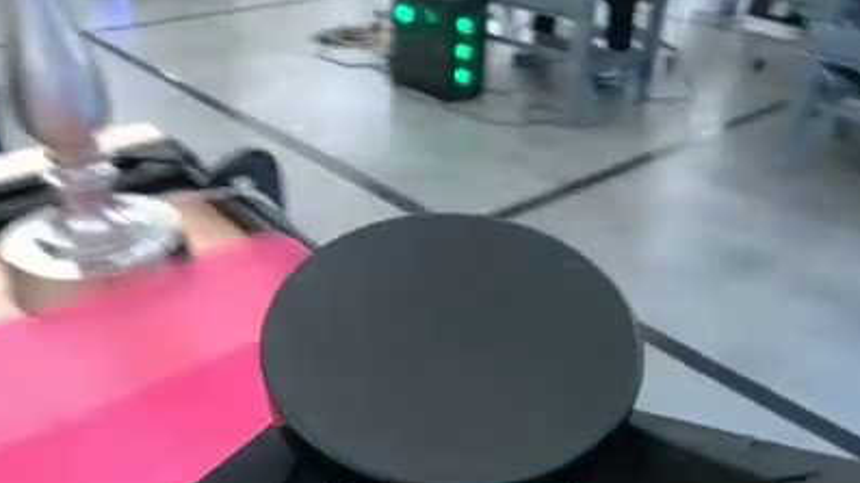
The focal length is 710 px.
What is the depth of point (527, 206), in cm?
251.2
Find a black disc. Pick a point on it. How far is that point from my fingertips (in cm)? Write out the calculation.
Where the fingertips would meet: pixel (454, 435), depth ≈ 10.9 cm
Black disc: pixel (449, 341), depth ≈ 8.4 cm
Forward = object depth − fingertip depth = 8.4 − 10.9 = -2.5 cm
Right of the fingertips ≈ -0.3 cm
Down from the fingertips ≈ -1.5 cm
Straight-line distance = √(forward² + right² + down²) = √((-2.5)² + (-0.3)² + (-1.5)²) = 2.9 cm
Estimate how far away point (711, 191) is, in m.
2.604
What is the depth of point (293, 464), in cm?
8.2
